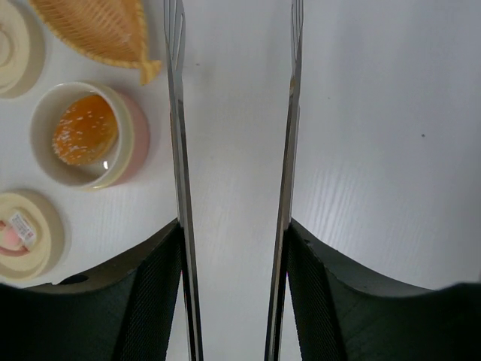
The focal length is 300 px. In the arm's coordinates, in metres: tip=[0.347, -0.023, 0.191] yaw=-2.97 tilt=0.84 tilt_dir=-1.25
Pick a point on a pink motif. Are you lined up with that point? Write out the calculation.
Pink motif: pixel (11, 238)
Going straight down, the gripper lands at: (261, 195)
Offset right in the picture ≈ -0.308 m
Offset up in the picture ≈ -0.059 m
Picture right, in the arm's axes = (cos(yaw), sin(yaw)) = (cos(-2.97), sin(-2.97)) = (-0.985, -0.171)
Picture up, in the arm's axes = (-sin(yaw), cos(yaw)) = (0.171, -0.985)
Move = offset right * picture right + offset up * picture up = -0.308 * (-0.985, -0.171) + (-0.059) * (0.171, -0.985) = (0.293, 0.111) m
New position = tip + move = (0.347, -0.023) + (0.293, 0.111) = (0.640, 0.088) m
Distance to move = sqrt(0.293^2 + 0.111^2) = 0.313 m
Lined up (within 0.02 m)? 0.313 >= 0.02, so no
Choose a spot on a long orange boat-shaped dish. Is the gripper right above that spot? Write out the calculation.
Long orange boat-shaped dish: pixel (98, 31)
Going straight down, the gripper lands at: (261, 195)
Offset right in the picture ≈ -0.184 m
Offset up in the picture ≈ 0.183 m
Picture right, in the arm's axes = (cos(yaw), sin(yaw)) = (cos(-2.97), sin(-2.97)) = (-0.985, -0.171)
Picture up, in the arm's axes = (-sin(yaw), cos(yaw)) = (0.171, -0.985)
Move = offset right * picture right + offset up * picture up = -0.184 * (-0.985, -0.171) + 0.183 * (0.171, -0.985) = (0.213, -0.149) m
New position = tip + move = (0.347, -0.023) + (0.213, -0.149) = (0.560, -0.172) m
Distance to move = sqrt(0.213^2 + (-0.149)^2) = 0.260 m
Lined up (within 0.02 m)? 0.260 >= 0.02, so no
